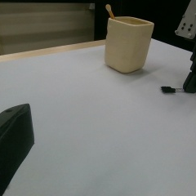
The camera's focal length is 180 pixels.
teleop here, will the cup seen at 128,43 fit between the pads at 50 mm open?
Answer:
No.
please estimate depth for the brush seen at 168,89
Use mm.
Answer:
365 mm.
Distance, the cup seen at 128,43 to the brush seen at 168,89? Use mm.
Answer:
Straight line: 126 mm.
